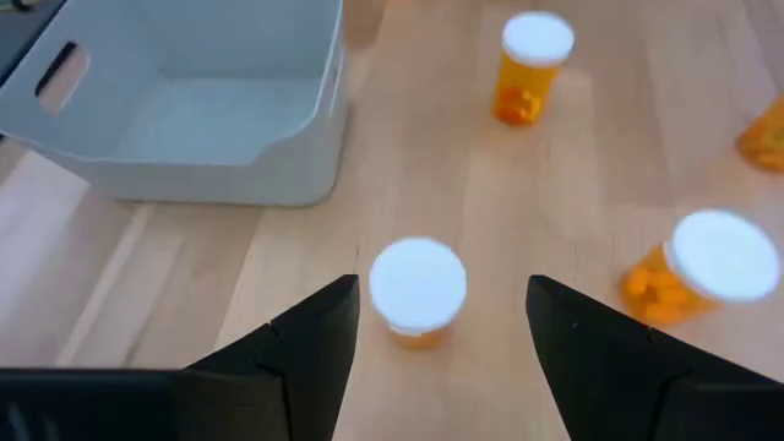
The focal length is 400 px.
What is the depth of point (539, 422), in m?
0.209
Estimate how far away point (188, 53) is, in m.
0.320
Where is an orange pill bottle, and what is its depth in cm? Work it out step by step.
Location: (712, 268)
Edge pixels: (683, 220), (710, 309)
Size in pixels = √((710 − 683)² + (309 − 220)²) = 93 px
True size ≈ 4.4 cm
Distance = focal length × true size ÷ size in pixels = 400 × 4.4 ÷ 93 = 18.9 cm
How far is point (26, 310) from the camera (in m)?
0.247
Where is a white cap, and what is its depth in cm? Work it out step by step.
Location: (418, 271)
Edge pixels: (370, 286), (466, 286)
Size in pixels = 466 − 370 = 96 px
True size ≈ 4.4 cm
Distance = focal length × true size ÷ size in pixels = 400 × 4.4 ÷ 96 = 18.3 cm
